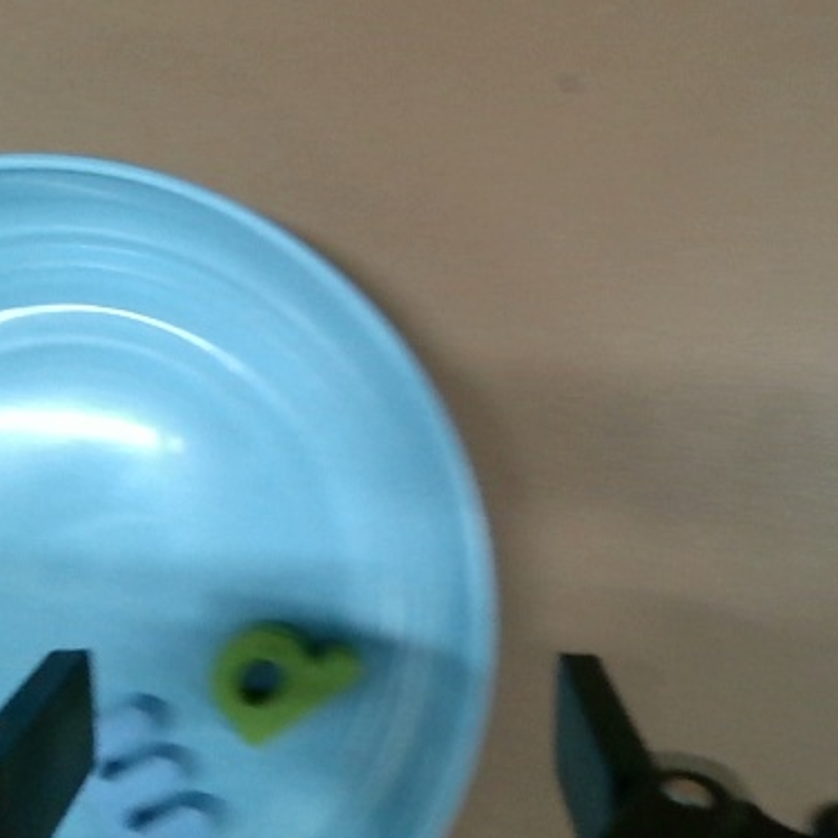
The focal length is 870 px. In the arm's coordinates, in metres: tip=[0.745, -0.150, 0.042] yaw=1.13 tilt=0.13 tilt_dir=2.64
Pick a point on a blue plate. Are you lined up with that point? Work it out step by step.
Blue plate: pixel (1, 411)
Where the gripper would land: (331, 657)
Error right in the image ~ -0.079 m
Error up in the image ~ 0.058 m
Image right, in the arm's axes = (cos(yaw), sin(yaw)) = (cos(1.13), sin(1.13)) = (0.427, 0.904)
Image up, in the arm's axes = (-sin(yaw), cos(yaw)) = (-0.904, 0.427)
Move = error right * image right + error up * image up = -0.079 * (0.427, 0.904) + 0.058 * (-0.904, 0.427) = (-0.086, -0.047) m
New position = tip + move = (0.745, -0.150) + (-0.086, -0.047) = (0.659, -0.197) m
Length of the move = sqrt((-0.086)**2 + (-0.047)**2) = 0.098 m
Lined up (within 0.02 m)? 0.098 >= 0.02, so no
